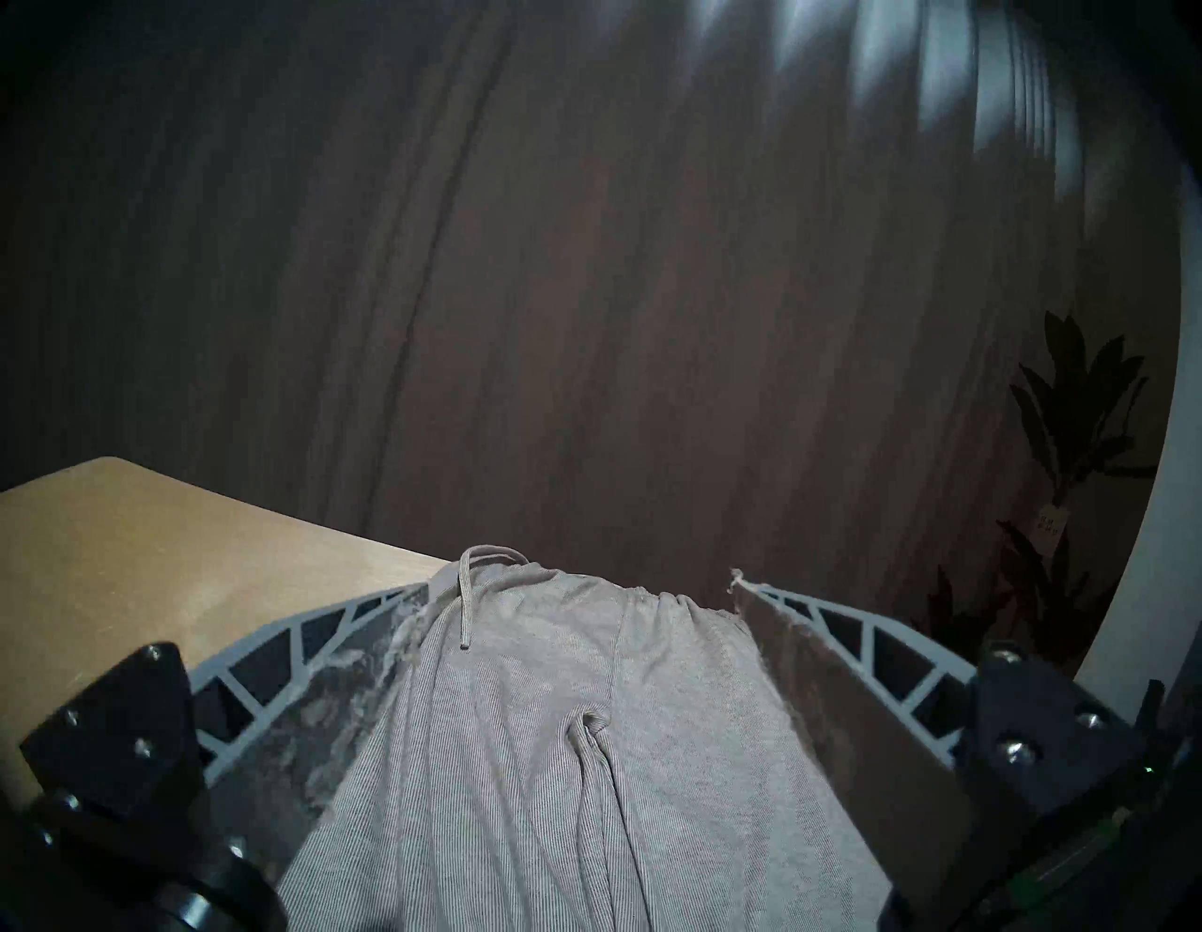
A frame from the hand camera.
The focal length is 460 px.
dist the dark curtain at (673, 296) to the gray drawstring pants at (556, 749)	101 cm
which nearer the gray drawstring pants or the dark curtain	the gray drawstring pants
